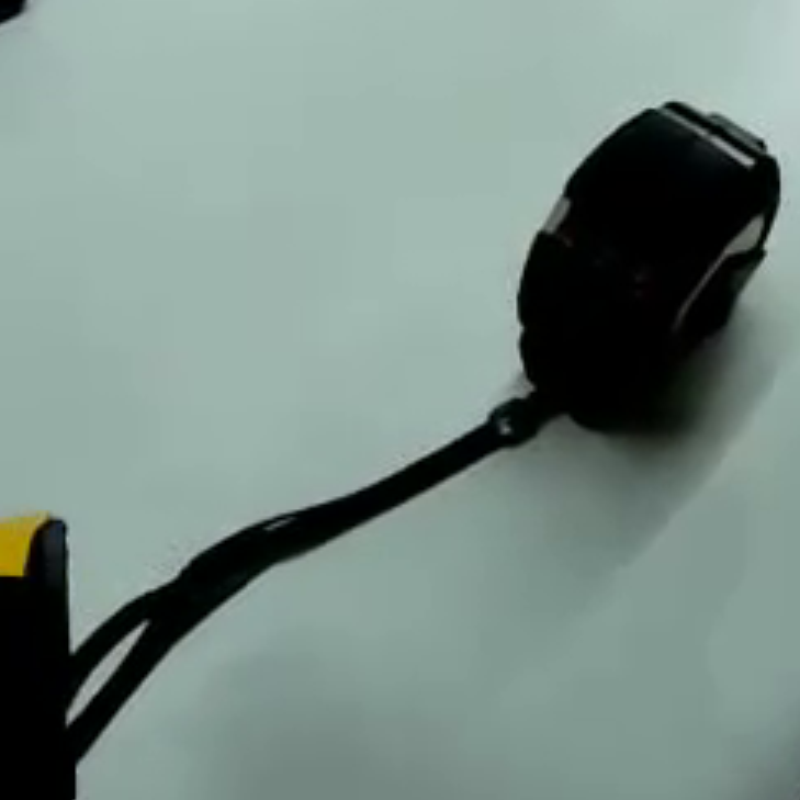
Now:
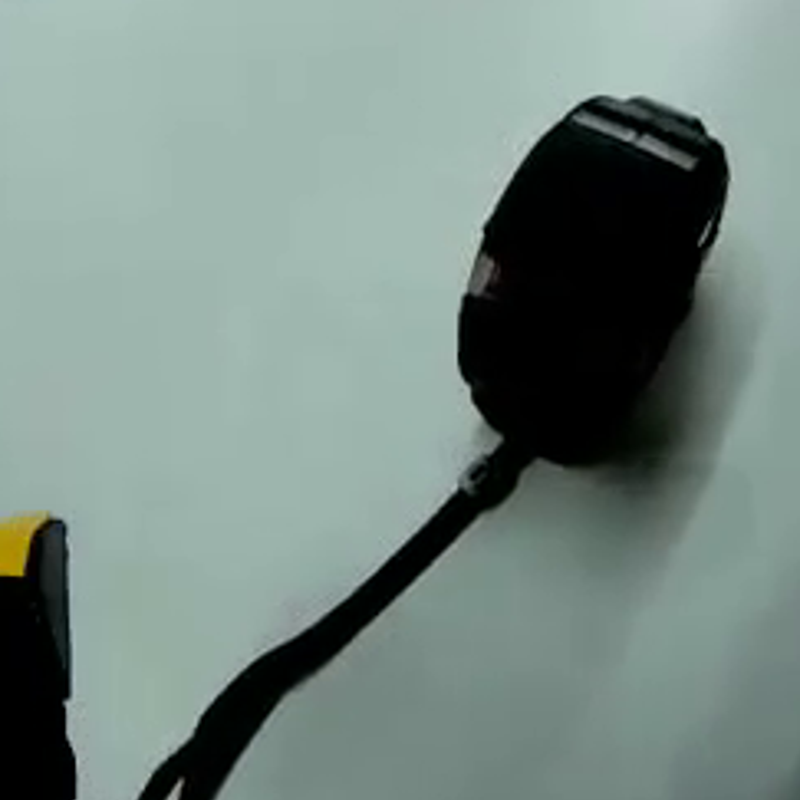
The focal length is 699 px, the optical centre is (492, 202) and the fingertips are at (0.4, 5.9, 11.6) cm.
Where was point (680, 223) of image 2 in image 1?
[733, 212]
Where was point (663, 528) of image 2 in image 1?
[668, 501]
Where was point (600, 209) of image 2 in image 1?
[667, 183]
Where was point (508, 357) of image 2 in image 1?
[557, 307]
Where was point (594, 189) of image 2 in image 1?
[664, 168]
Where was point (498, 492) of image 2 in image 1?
[518, 436]
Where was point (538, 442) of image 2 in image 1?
[566, 398]
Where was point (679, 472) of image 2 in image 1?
[691, 455]
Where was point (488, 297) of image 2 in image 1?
[558, 237]
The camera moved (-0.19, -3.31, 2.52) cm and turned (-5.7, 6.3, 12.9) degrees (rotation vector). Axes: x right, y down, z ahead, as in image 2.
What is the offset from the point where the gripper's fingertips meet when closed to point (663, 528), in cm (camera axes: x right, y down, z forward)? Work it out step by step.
Same point in image 1: (668, 501)
Lens distortion: large, but it mostly cancels out here
Corrected for the turn = (668, 501) rotated by (5.7, -6.3, -12.9) degrees = (635, 381)
Shift in y = 381 - 528 = -147 px
Pixels from centre = 381 - 202 = 179 px
Depth = (focal length × move down - pixels from centre × move ahead) / shift = (699 × (-3.31) - 179 × 2.52) / (-147) = (-2313.69 - 451.08) / (-147) = -2764.77 / (-147) = 18.8 cm
Right of the camera ≈ 5.1 cm
Down from the camera ≈ 9.7 cm
Offset = (right, down, depth) - fingertips = (5.1, 9.7, 18.8) - (0.4, 5.9, 11.6) = (4.7, 3.8, 7.2) cm
Would the fingertips close on that exact spot? no
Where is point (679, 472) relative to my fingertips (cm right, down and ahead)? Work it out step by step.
Same point in image 1: (691, 455)
Lens distortion: large, but it mostly cancels out here
Corrected for the turn = (691, 455) rotated by (5.7, -6.3, -12.9) degrees = (647, 334)
Shift in y = 334 - 472 = -138 px
Pixels from centre = 334 - 202 = 132 px
Depth = (focal length × move down - pixels from centre × move ahead) / shift = (699 × (-3.31) - 132 × 2.52) / (-138) = (-2313.69 - 332.64) / (-138) = -2646.33 / (-138) = 19.2 cm
Right of the camera ≈ 5.5 cm
Down from the camera ≈ 8.0 cm
Offset = (right, down, depth) - fingertips = (5.5, 8.0, 19.2) - (0.4, 5.9, 11.6) = (5.1, 2.1, 7.6) cm
Would the fingertips close on that exact spot? no
